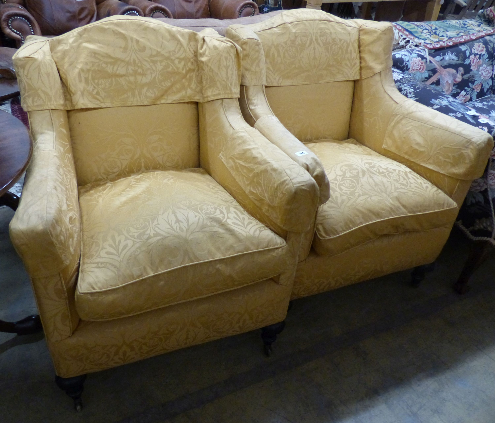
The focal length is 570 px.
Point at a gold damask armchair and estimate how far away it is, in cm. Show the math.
Location: (149, 197)
Edge pixels: (120, 16), (176, 348)
Size in the image = sqrt((176 - 120)^2 + (348 - 16)^2) = 337 px
True size: about 95.4 cm
Depth = focal length * true size / size in the image = 570 * 95.4 / 337 = 161.4 cm
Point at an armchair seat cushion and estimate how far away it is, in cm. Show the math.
Location: (167, 244)
Edge pixels: (81, 251), (281, 238)
Size in the image = sqrt((281 - 81)^2 + (251 - 238)^2) = 200 px
True size: about 53.6 cm
Depth = focal length * true size / size in the image = 570 * 53.6 / 200 = 152.8 cm
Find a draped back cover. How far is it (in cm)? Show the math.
Location: (126, 67)
Edge pixels: (17, 71), (239, 61)
Size in the image = sqrt((239 - 17)^2 + (71 - 61)^2) = 222 px
True size: about 67.7 cm
Depth = focal length * true size / size in the image = 570 * 67.7 / 222 = 173.8 cm
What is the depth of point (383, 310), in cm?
198.7
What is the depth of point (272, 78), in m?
1.995
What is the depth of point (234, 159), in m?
1.697
